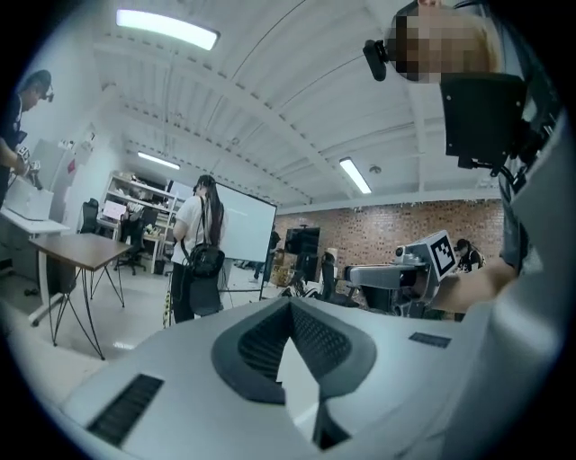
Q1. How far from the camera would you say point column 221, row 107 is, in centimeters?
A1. Estimated at 196.9 cm.

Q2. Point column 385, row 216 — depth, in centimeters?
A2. Roughly 358.1 cm from the viewpoint.

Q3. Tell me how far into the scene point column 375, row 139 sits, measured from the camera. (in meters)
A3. That's 2.205 m.

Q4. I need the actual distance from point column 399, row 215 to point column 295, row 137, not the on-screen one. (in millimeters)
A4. Straight line: 3469 mm.

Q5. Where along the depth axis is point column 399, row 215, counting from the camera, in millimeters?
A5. About 3311 mm.

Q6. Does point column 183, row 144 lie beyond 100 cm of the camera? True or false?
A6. True.

